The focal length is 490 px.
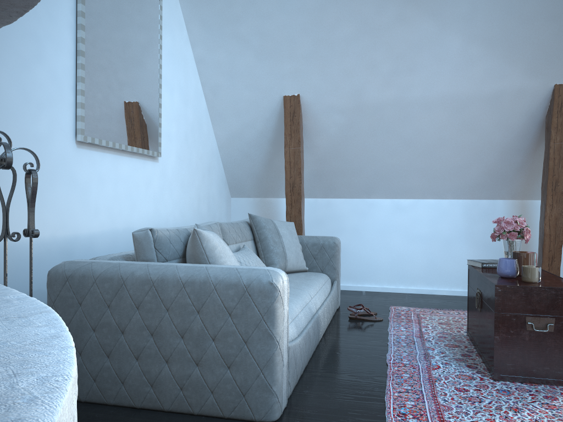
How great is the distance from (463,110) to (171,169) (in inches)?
99.0

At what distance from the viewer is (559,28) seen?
362 centimetres

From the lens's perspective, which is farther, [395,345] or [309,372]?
[395,345]

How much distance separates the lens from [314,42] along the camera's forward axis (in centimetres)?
402

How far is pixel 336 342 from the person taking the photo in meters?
3.14

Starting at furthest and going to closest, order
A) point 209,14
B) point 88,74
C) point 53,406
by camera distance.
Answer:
point 209,14
point 88,74
point 53,406

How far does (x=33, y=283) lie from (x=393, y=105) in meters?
3.15

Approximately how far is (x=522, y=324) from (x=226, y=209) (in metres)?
3.34

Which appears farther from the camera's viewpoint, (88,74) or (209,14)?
(209,14)

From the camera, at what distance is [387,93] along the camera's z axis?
13.8 feet

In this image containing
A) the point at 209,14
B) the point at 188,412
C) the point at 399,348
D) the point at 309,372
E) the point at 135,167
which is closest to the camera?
the point at 188,412

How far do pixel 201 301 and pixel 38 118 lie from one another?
129 centimetres

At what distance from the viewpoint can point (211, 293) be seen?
2000mm

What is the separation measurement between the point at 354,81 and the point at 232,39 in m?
1.10

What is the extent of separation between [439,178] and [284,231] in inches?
69.3

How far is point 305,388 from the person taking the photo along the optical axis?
235 cm

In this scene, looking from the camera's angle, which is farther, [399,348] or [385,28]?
[385,28]

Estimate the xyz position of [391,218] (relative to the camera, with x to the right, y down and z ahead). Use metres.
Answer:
(1.12, 0.08, 4.96)

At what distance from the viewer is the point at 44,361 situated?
0.70m

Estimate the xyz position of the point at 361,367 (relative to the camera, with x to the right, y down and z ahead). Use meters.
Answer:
(0.44, 0.85, 2.66)

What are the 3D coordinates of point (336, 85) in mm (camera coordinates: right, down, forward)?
(480, -1092, 4237)

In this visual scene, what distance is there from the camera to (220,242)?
237 centimetres

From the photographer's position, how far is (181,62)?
4055 millimetres
